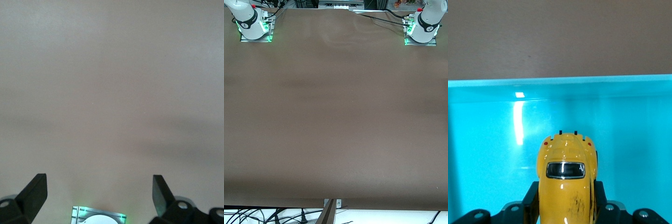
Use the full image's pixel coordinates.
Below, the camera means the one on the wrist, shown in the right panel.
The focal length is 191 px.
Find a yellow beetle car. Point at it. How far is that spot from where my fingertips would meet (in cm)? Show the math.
Where the fingertips would meet: at (567, 191), depth ≈ 16.4 cm
Yellow beetle car: at (565, 186), depth ≈ 12.9 cm
Forward = object depth − fingertip depth = 12.9 − 16.4 = -3.5 cm
Right of the fingertips ≈ 0.2 cm
Down from the fingertips ≈ -1.7 cm
Distance = √(forward² + right² + down²) = √((-3.5)² + 0.2² + (-1.7)²) = 3.9 cm
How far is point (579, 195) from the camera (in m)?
0.129
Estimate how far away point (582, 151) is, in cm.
14.4
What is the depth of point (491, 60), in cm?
21.3
